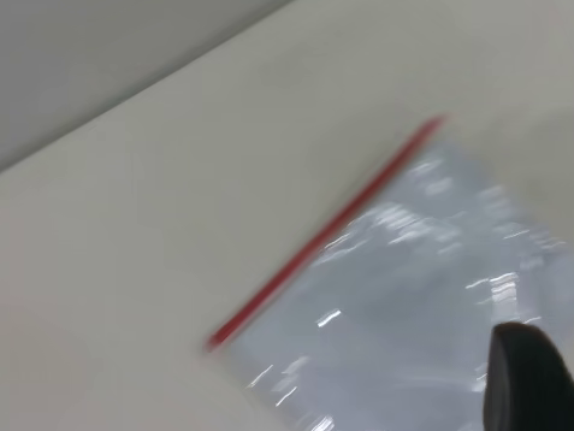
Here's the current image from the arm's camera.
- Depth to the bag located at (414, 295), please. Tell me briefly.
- About 68.8 centimetres from the camera.
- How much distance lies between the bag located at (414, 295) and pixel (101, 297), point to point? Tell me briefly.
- Best guess: 28.3 centimetres.
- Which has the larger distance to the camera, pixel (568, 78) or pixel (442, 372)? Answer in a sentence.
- It would be pixel (568, 78).
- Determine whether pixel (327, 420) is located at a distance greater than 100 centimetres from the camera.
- no
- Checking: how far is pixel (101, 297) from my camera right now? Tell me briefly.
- Looks like 65.6 centimetres.
